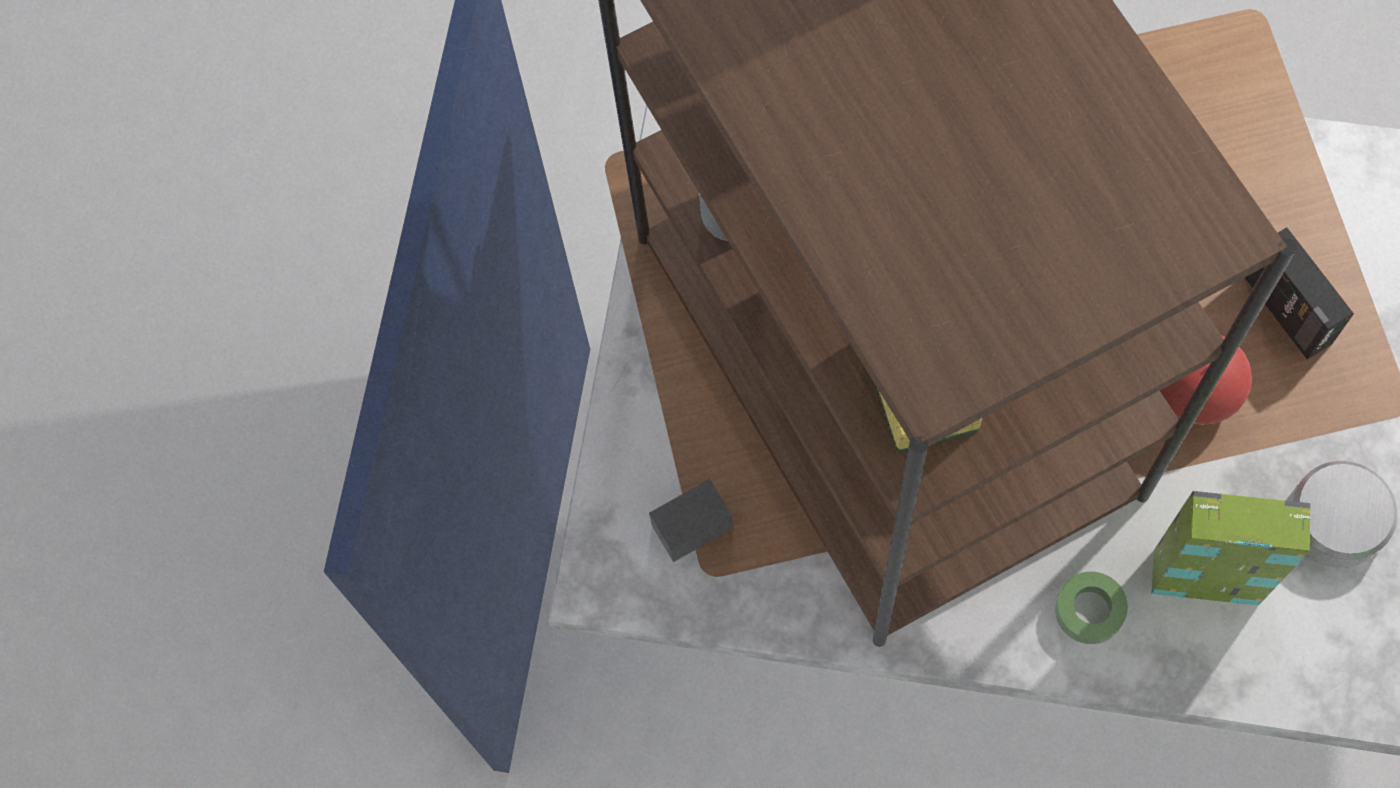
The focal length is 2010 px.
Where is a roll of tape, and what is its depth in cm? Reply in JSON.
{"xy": [1098, 587], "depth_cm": 167.0}
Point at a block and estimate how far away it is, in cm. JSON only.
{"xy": [691, 520], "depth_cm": 168.1}
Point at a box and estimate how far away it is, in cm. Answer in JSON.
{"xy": [1306, 303], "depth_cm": 169.1}
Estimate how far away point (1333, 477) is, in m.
1.68
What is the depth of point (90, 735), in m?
2.60
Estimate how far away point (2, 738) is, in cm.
260.1
